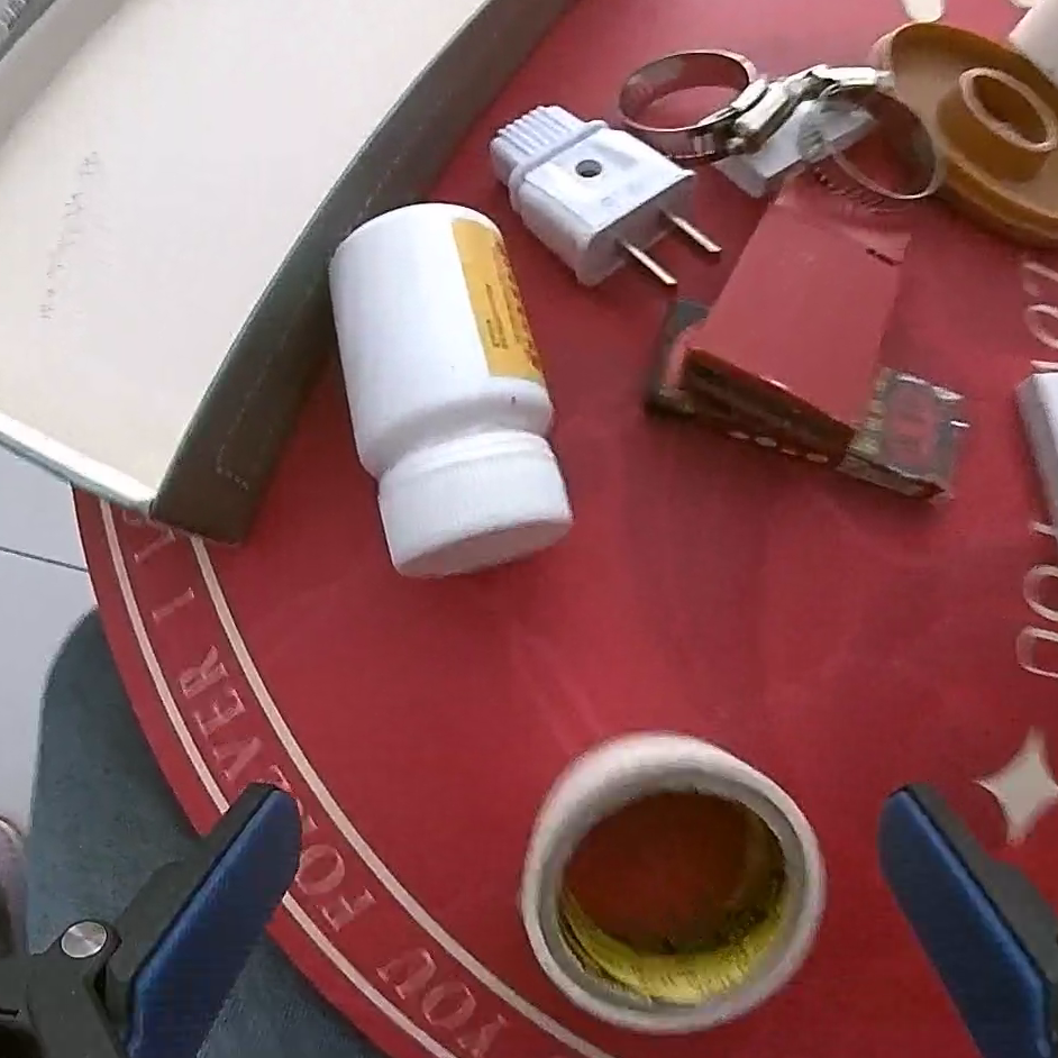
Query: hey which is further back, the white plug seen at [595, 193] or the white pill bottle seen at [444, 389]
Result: The white plug
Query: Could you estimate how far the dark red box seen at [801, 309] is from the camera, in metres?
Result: ~0.169 m
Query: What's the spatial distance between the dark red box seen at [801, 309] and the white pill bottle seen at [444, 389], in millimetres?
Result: ~98 mm
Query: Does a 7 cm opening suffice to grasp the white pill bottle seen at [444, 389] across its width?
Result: Yes
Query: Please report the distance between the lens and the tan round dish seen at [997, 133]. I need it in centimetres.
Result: ~16.4 cm
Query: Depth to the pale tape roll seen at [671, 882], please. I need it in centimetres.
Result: ~17.3 cm
